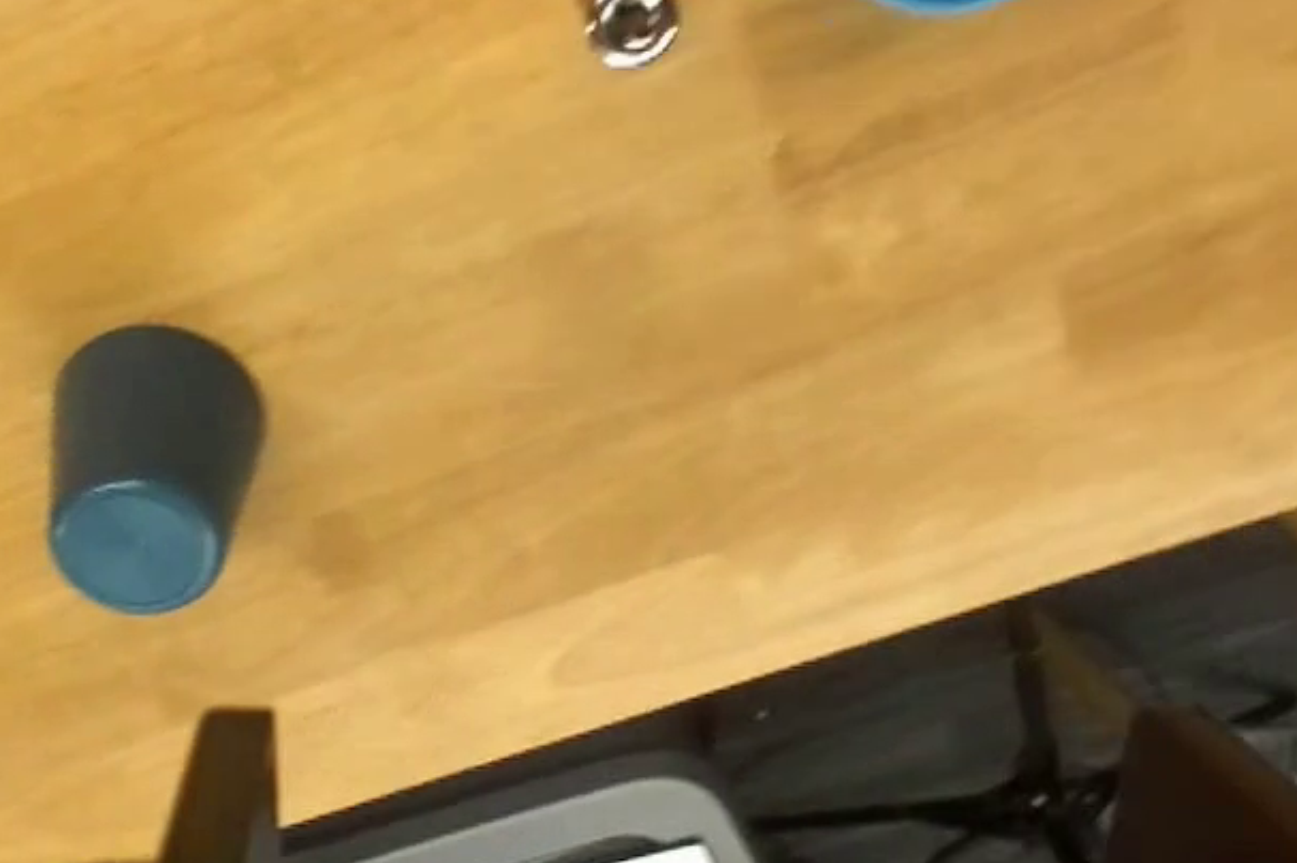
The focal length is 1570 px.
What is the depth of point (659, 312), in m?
0.549
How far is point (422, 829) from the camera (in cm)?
122.4
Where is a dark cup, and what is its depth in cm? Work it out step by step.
Position in the image: (152, 394)
Endpoints: (54, 466), (252, 473)
Span in pixels = √((252 - 54)² + (473 - 466)²) = 198 px
Actual span ≈ 6.5 cm
Depth = focal length × actual span / span in pixels = 1570 × 6.5 / 198 = 51.5 cm
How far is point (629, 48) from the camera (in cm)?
46.7
